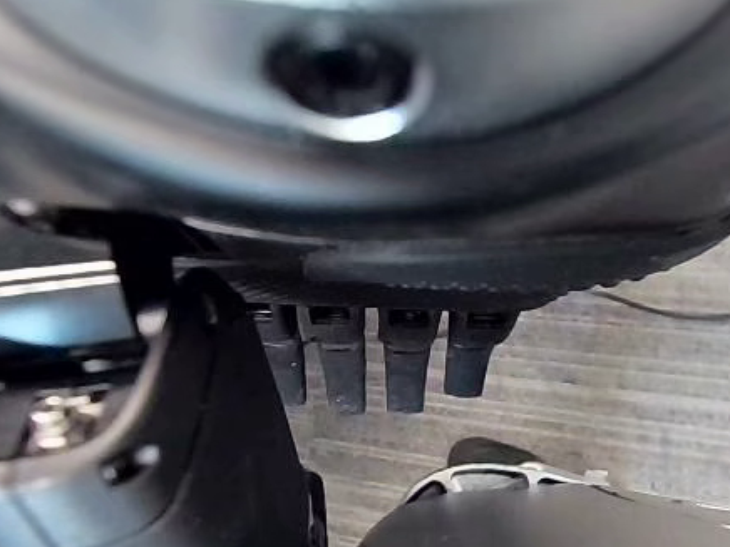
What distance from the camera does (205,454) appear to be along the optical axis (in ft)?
0.197

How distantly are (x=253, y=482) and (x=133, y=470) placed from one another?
24 mm

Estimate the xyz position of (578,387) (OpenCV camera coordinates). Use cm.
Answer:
(25.7, 13.6, 57.8)

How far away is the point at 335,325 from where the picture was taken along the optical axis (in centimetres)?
12.6

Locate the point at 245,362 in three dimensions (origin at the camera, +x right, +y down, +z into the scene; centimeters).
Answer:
(-1.7, 1.3, 7.3)

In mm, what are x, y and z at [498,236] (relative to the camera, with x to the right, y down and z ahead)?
(17, -4, 63)

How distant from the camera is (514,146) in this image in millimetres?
53

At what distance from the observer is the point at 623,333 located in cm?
57.0

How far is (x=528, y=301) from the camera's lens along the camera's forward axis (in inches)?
3.67

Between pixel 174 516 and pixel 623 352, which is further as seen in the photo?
pixel 623 352

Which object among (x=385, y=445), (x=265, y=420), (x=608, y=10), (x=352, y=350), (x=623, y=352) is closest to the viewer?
(x=608, y=10)

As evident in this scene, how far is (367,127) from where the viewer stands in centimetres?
5.2

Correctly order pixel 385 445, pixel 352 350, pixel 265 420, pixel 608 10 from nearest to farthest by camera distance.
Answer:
1. pixel 608 10
2. pixel 265 420
3. pixel 352 350
4. pixel 385 445

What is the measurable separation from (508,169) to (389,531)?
0.076 meters

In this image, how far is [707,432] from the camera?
51.9 cm

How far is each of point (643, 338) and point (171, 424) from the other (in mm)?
615

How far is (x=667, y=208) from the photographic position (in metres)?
0.062

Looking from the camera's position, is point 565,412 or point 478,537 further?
point 565,412

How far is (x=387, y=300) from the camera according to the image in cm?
8.7

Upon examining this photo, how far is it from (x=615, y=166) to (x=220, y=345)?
2.06 inches

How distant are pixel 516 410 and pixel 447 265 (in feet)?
1.930

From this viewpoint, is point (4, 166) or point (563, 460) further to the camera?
point (563, 460)

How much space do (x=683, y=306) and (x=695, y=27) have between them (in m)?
0.606
